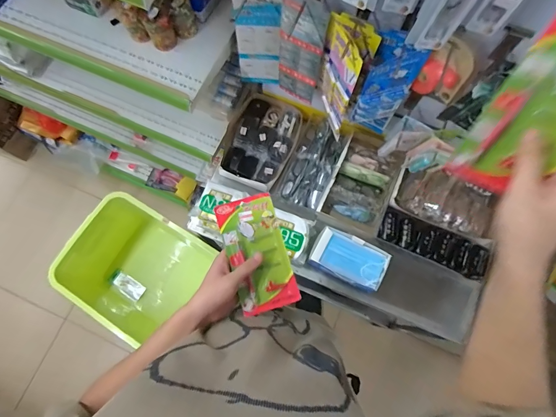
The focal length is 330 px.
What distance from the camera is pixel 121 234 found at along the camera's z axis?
1280 mm

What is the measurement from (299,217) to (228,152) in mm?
297

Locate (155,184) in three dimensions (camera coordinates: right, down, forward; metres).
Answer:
(-0.622, -0.119, 1.634)

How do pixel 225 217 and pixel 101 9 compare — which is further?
pixel 101 9

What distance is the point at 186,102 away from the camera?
2.389 feet

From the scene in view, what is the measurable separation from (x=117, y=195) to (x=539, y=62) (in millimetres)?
1130

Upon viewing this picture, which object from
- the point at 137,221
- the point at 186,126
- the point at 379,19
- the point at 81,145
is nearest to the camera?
the point at 379,19

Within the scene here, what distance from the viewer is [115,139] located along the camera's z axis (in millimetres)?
1428

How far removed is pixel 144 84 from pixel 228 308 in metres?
0.51

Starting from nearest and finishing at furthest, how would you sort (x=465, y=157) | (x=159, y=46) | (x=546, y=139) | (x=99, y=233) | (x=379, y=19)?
1. (x=546, y=139)
2. (x=465, y=157)
3. (x=379, y=19)
4. (x=159, y=46)
5. (x=99, y=233)

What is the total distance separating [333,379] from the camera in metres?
0.37

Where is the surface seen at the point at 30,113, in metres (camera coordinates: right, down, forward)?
(-1.324, -0.506, 1.702)

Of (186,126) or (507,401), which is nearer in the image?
(507,401)

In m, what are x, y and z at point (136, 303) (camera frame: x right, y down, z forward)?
(-0.574, 0.383, 1.303)

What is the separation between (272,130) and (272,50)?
0.28 m

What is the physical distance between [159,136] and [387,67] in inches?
29.61

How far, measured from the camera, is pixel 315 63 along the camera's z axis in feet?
2.38

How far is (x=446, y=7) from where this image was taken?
44.2cm

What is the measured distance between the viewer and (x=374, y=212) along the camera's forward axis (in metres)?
0.93

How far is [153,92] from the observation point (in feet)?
2.34

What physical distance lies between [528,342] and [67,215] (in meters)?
2.04

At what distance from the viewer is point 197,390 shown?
32.8 cm

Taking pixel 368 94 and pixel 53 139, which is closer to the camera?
pixel 368 94
